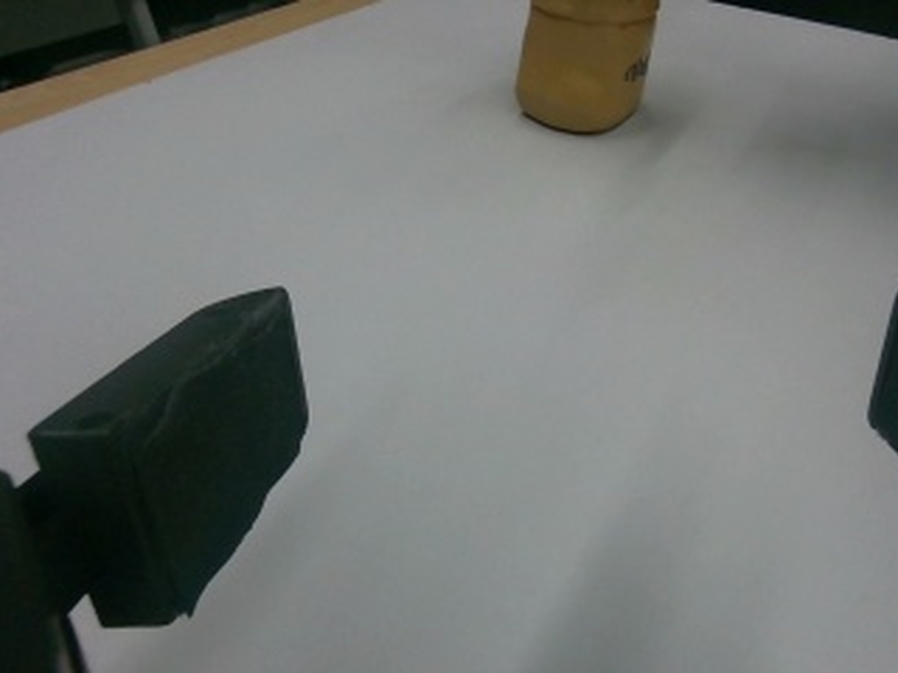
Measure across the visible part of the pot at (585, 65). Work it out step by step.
Real size ≈ 7.0 cm
Edges: (520, 67), (646, 67)
Size in pixels = 646 − 520 = 126 px
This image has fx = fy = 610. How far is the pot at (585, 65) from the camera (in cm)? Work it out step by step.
Distance = focal length × real size / size in pixels = 610 × 7.0 / 126 = 33.9 cm
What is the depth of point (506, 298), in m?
0.242
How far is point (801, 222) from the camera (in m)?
0.295
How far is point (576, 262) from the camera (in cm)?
26.2
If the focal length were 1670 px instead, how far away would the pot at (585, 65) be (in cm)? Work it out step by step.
Distance = focal length × real size / size in pixels = 1670 × 7.0 / 126 = 92.8 cm
